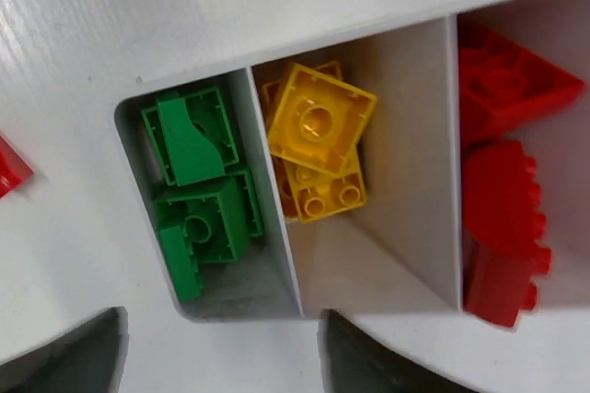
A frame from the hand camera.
If a line-scan sensor read this frame column by column starting from the left edge, which would it capture first, the green brick seen at x=211, y=211 or the yellow smiley-face brick seen at x=319, y=114?
Answer: The green brick
In the camera image, is it false that the yellow smiley-face brick seen at x=319, y=114 isn't on the green brick seen at x=211, y=211's right?
Answer: Yes
Scanning the photo from top to bottom, which of the green brick seen at x=211, y=211 or the yellow smiley-face brick seen at x=319, y=114 would you reach first?
Answer: The yellow smiley-face brick
